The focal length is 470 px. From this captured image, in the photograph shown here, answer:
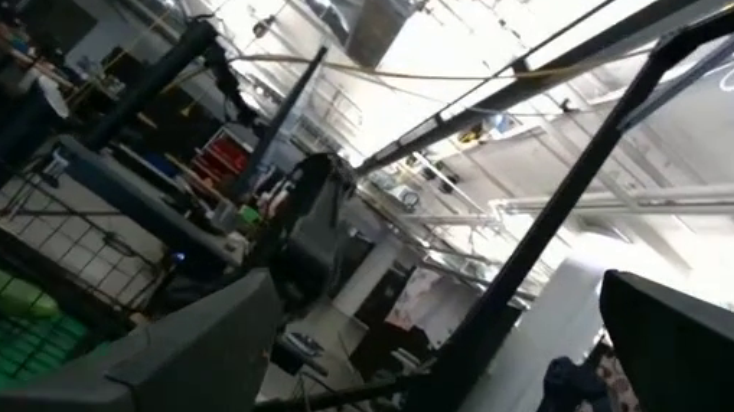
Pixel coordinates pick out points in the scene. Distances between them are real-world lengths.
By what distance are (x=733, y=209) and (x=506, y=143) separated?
76.66 inches

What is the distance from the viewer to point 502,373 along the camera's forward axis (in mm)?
3810

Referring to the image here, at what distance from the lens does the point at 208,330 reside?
0.077 m

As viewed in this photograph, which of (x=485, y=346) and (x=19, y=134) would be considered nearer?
(x=485, y=346)

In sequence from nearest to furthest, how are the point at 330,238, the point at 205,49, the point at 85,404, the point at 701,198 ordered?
1. the point at 85,404
2. the point at 330,238
3. the point at 205,49
4. the point at 701,198

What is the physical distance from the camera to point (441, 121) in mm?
3787

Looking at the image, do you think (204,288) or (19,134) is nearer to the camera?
(204,288)

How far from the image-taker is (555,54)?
1943mm

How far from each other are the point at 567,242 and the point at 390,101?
7.493ft

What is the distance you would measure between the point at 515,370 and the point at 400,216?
2.000 meters

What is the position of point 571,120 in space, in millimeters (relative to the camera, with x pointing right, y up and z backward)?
(1491, 625, -3296)

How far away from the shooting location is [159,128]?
518.6cm

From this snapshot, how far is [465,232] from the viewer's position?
5120mm

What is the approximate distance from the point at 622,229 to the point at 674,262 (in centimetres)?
51.4

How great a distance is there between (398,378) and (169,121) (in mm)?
5011

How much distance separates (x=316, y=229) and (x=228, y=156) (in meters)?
4.815

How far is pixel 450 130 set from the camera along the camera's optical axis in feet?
12.272

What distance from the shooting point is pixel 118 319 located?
0.739 m

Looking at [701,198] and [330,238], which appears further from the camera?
[701,198]

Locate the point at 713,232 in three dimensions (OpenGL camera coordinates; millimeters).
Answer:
(2633, -203, -3345)

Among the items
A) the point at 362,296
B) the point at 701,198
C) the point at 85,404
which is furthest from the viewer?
the point at 362,296

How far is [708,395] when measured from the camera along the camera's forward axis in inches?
2.78

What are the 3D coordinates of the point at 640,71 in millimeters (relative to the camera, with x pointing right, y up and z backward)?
(529, 261, -861)
